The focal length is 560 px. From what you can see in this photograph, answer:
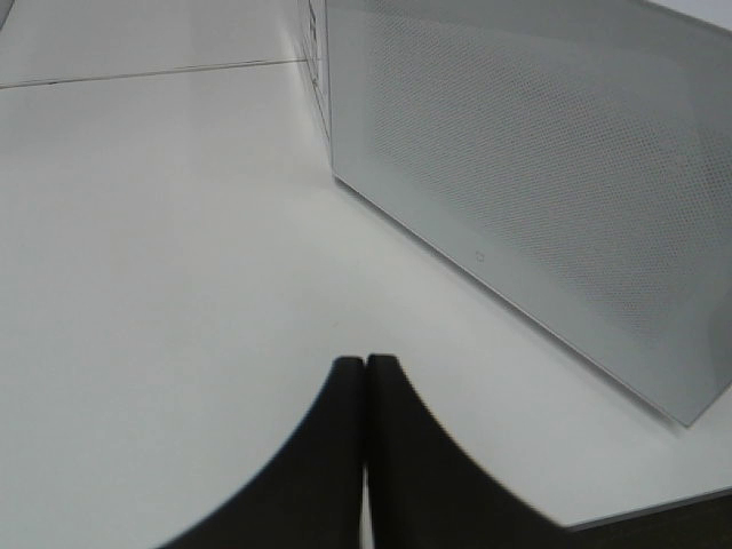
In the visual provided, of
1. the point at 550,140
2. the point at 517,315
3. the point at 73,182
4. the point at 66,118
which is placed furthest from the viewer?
the point at 66,118

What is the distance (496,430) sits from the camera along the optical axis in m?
0.36

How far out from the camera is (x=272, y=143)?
556 mm

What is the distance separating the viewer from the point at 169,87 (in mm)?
620

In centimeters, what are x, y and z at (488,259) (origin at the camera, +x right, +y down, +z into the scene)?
(9.2, 0.7, 41.6)

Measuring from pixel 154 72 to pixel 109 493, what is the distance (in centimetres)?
46.7

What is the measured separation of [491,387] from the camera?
1.250 ft

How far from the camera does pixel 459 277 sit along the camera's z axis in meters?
0.44

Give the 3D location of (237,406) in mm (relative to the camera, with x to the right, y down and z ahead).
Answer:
(-83, 103, 371)

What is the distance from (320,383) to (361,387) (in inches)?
11.42

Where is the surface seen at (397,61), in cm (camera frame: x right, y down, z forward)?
(2.3, -12.8, 38.5)

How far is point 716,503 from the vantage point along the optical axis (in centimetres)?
33.3

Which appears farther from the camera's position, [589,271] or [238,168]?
[238,168]

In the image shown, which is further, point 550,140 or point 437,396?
point 437,396

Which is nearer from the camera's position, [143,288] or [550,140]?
[550,140]

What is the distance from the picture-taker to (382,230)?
0.48 m

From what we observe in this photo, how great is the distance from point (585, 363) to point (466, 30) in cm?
23.6

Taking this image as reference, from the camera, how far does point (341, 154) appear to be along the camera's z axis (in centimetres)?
49.5

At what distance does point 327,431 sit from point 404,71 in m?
0.34

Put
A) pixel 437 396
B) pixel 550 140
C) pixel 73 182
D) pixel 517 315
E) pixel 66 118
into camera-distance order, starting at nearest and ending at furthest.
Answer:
pixel 550 140 < pixel 437 396 < pixel 517 315 < pixel 73 182 < pixel 66 118

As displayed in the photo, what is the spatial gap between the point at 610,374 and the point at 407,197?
195 mm

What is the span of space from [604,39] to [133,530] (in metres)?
0.36

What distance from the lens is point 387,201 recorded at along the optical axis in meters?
0.48
